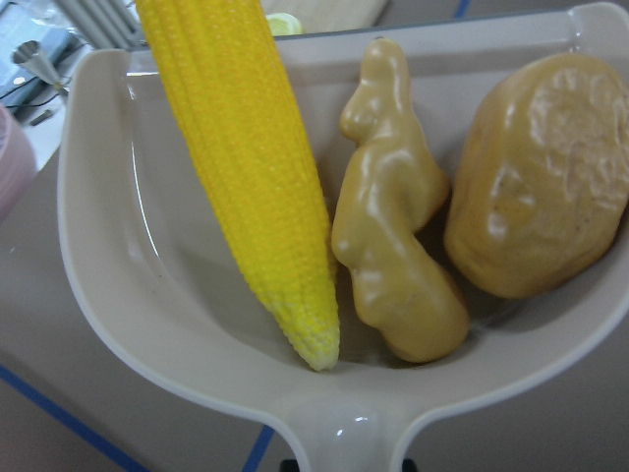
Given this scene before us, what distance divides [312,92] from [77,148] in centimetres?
11.3

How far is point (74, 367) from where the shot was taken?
41.7cm

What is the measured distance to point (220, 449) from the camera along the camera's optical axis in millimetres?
355

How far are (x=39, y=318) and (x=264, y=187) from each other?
360mm

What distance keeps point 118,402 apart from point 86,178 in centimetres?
25.9

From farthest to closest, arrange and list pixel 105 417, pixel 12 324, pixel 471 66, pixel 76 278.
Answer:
pixel 12 324
pixel 105 417
pixel 471 66
pixel 76 278

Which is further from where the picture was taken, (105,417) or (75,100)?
(105,417)

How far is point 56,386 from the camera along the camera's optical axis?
413 millimetres

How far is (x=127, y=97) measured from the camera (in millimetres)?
238

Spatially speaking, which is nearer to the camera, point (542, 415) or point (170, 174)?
point (170, 174)

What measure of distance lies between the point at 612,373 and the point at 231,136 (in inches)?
11.71

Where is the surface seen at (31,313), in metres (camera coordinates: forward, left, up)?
(0.453, 0.281, -0.074)

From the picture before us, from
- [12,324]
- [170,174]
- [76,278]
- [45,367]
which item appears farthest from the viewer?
[12,324]

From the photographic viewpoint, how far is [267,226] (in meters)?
0.205

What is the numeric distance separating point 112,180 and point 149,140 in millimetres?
29

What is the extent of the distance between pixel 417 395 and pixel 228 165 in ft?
0.414

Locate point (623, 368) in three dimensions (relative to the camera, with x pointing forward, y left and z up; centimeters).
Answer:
(31.1, -21.1, -8.9)

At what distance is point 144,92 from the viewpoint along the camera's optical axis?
23.6 cm

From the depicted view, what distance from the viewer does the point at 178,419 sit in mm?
373

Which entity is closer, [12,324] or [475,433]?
[475,433]

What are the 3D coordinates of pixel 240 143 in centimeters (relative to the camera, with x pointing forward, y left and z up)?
(20.8, 3.4, 4.4)

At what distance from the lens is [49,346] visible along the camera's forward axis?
0.432 metres

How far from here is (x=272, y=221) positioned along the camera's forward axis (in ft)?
0.675
